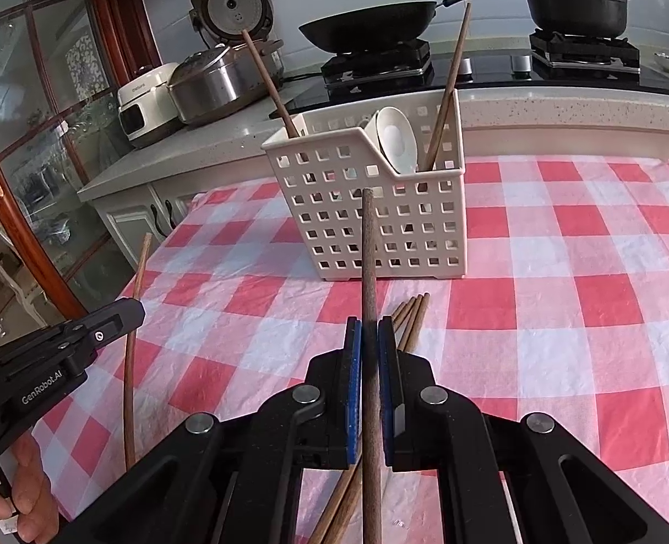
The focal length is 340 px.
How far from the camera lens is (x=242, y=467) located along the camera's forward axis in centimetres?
5.7

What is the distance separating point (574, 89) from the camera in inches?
13.41

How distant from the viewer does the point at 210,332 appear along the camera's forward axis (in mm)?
326

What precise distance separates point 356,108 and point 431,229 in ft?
0.418

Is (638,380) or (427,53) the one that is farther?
(427,53)

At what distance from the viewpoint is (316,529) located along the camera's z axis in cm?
16.2

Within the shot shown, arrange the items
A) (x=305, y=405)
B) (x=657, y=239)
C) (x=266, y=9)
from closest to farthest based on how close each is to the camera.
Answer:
(x=305, y=405) → (x=657, y=239) → (x=266, y=9)

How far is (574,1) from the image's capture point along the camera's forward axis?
0.338 m

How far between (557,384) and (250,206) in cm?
47.6

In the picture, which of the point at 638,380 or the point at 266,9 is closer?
the point at 638,380

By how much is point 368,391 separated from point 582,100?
446 millimetres

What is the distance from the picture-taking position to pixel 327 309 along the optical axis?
305 mm

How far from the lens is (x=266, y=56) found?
778 mm

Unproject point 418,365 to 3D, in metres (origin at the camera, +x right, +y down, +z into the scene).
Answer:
(0.024, 0.027, 0.093)

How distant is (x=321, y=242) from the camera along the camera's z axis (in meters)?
0.298

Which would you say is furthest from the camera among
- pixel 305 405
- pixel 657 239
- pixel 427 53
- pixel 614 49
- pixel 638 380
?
pixel 427 53

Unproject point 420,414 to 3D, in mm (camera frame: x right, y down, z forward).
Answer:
(20, 35, 75)

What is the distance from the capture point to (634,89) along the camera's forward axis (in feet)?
1.010

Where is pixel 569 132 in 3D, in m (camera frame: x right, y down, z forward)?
(0.321, -0.189, 0.357)

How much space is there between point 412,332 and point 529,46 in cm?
91.1

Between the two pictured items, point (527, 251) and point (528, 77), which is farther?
point (528, 77)

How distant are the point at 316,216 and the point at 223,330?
0.148 metres

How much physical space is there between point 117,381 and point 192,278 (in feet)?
0.544
